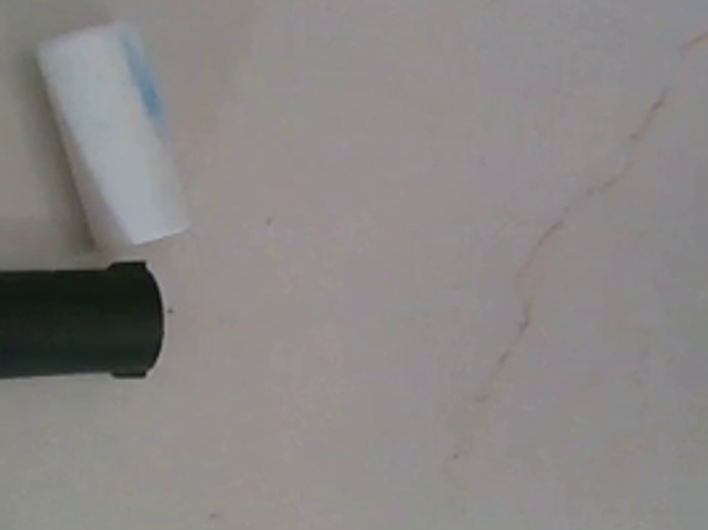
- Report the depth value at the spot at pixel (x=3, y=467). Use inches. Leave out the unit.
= 6.0
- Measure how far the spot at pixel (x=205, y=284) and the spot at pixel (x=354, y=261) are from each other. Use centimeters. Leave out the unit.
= 2.9
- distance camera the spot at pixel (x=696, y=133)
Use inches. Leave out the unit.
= 9.4
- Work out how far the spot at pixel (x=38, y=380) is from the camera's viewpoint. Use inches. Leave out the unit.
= 6.1
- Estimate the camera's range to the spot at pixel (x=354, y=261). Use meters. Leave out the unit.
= 0.186
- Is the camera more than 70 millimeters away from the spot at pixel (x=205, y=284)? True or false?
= true
